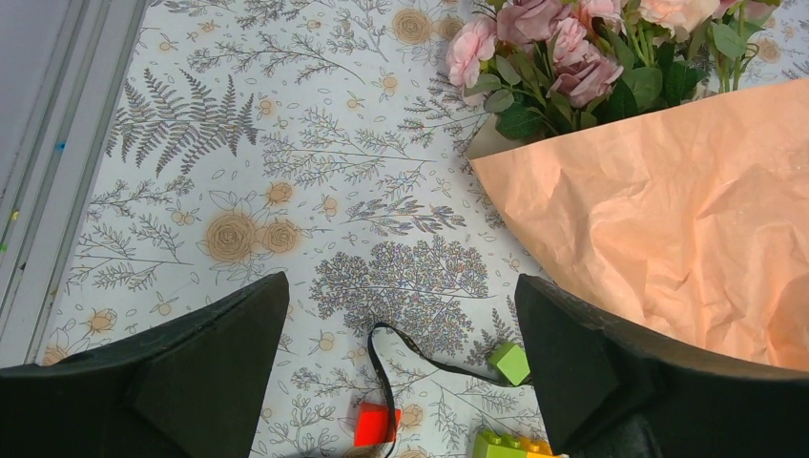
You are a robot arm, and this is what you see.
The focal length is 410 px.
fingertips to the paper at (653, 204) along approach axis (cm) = 13
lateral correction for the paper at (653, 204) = right
